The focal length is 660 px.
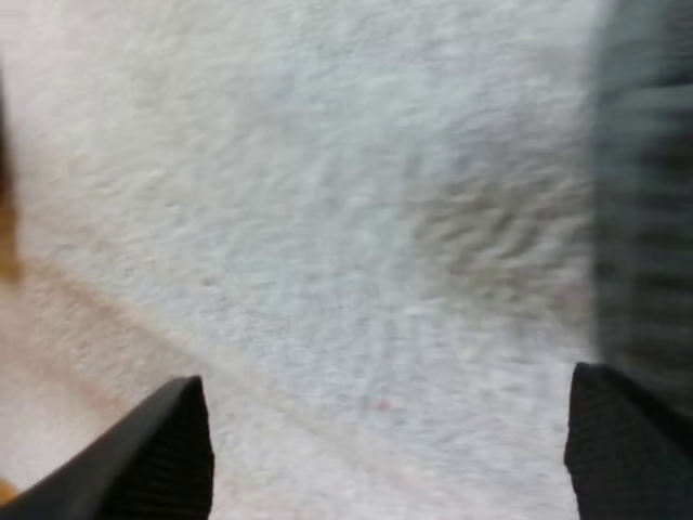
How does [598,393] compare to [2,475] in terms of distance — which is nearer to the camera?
[598,393]

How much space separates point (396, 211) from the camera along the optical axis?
0.585 feet

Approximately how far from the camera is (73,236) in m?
0.271

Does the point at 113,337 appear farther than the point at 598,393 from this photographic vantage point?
Yes

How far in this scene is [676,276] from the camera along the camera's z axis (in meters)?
0.141

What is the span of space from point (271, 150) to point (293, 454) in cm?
10.5

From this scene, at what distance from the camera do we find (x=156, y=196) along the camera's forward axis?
0.772 ft

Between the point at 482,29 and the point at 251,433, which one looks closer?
the point at 482,29

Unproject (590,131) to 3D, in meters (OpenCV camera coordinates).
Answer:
(0.051, -0.030, 0.143)

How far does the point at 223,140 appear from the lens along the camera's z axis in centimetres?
20.9

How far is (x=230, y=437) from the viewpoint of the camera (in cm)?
24.7

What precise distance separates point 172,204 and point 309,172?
2.51 inches

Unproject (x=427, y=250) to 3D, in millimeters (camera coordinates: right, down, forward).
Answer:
(19, -5, 176)

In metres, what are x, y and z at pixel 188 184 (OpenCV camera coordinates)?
(-0.056, -0.029, 0.224)

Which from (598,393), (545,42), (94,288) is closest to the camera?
(598,393)

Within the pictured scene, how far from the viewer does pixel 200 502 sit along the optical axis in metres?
0.103

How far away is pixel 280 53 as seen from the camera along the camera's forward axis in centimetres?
18.7

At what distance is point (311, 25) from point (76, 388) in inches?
8.14

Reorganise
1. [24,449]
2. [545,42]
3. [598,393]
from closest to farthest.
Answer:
[598,393], [545,42], [24,449]

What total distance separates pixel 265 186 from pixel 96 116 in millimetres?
82

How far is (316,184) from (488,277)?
0.190 ft

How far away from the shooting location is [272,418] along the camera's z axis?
0.758 ft

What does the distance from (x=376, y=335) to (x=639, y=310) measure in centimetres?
7.4
